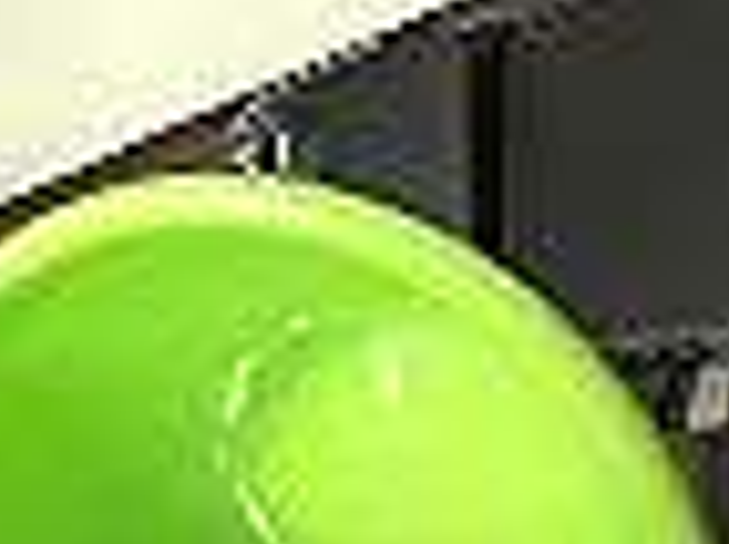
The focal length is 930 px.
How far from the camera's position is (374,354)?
158 mm

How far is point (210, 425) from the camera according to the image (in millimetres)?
172

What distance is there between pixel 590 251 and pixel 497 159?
91 mm

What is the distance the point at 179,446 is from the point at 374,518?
37 millimetres

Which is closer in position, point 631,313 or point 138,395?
point 138,395

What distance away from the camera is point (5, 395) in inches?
6.42

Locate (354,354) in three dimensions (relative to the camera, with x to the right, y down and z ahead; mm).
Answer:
(-1, 14, 160)

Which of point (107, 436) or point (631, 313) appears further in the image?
point (631, 313)

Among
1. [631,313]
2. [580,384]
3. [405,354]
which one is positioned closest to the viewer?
[580,384]

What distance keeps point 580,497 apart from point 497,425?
0.059ft

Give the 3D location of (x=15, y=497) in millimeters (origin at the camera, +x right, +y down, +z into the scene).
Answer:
(-57, 37, 170)

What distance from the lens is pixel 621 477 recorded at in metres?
0.120

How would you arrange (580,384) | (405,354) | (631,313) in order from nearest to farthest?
(580,384)
(405,354)
(631,313)

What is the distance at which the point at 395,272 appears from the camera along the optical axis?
0.427 ft

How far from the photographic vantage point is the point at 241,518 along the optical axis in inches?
6.95

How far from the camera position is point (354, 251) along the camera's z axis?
0.130m

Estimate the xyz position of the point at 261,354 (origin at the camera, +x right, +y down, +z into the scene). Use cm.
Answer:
(-1.7, 1.4, 16.5)

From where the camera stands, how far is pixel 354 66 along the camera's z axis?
2.102 ft

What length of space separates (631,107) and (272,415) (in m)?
0.418

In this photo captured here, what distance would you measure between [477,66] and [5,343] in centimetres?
46.5

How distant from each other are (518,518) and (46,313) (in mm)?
81

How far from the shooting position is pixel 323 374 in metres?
0.163
